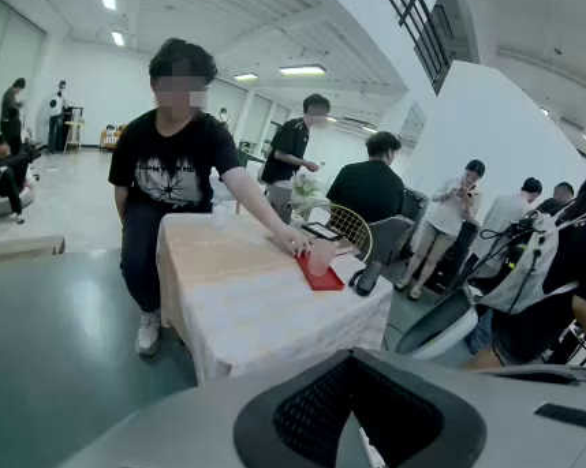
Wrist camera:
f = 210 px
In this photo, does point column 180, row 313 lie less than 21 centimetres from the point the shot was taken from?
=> No.
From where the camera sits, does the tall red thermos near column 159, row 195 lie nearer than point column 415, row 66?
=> No tall red thermos in this image.
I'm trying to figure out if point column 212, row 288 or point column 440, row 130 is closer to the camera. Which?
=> Point column 212, row 288.
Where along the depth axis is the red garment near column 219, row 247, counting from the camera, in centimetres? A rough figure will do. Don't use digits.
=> Not visible.
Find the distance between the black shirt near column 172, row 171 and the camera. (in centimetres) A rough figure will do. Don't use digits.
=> Seventy-five centimetres.
